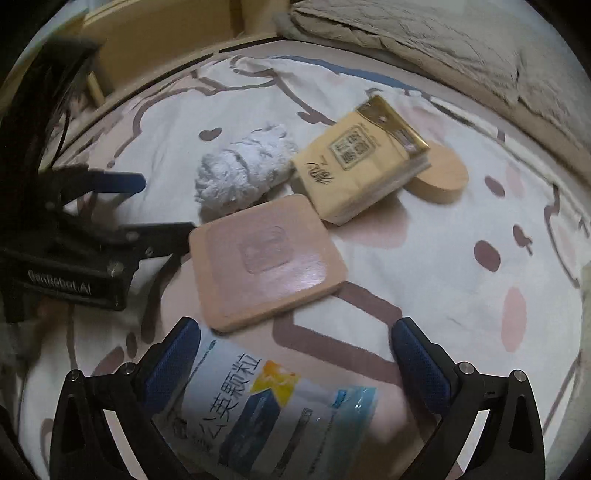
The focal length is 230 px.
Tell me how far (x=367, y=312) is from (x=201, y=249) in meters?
0.09

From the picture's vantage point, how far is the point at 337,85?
22.7 centimetres

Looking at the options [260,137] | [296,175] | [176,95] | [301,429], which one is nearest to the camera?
[301,429]

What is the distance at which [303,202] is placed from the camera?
0.405 ft

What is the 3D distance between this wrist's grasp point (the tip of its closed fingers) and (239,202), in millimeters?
77

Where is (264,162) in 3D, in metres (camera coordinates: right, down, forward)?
(-0.019, -0.053, 0.122)

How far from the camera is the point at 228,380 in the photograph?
89mm

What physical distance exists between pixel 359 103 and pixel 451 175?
13.9cm

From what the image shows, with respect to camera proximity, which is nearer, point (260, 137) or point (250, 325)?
point (250, 325)

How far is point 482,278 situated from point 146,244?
19.0 cm

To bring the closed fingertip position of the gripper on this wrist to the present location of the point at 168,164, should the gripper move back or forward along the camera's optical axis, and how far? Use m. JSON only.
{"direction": "forward", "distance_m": 0.046}

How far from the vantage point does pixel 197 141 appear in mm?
190

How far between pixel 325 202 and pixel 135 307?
5.08 inches

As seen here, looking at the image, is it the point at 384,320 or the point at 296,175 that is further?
the point at 296,175

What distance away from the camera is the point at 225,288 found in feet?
0.34

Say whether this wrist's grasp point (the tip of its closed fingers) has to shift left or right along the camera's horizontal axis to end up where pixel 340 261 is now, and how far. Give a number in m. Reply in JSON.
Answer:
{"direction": "right", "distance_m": 0.019}

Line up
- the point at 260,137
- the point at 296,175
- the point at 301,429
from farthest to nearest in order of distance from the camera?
the point at 296,175, the point at 260,137, the point at 301,429

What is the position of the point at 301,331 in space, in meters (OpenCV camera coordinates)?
(0.002, 0.036, 0.103)

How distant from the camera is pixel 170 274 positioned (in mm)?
120

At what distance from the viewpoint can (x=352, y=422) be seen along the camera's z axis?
0.08 m

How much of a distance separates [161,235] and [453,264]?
0.16 meters

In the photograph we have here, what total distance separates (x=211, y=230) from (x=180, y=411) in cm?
9.5

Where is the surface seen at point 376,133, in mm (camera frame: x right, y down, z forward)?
(44, -67, 108)

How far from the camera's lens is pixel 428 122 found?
189mm

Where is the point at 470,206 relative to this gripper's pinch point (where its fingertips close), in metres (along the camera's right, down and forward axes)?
(0.132, -0.073, 0.007)

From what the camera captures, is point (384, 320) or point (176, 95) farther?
point (176, 95)

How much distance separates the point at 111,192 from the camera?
14.1 centimetres
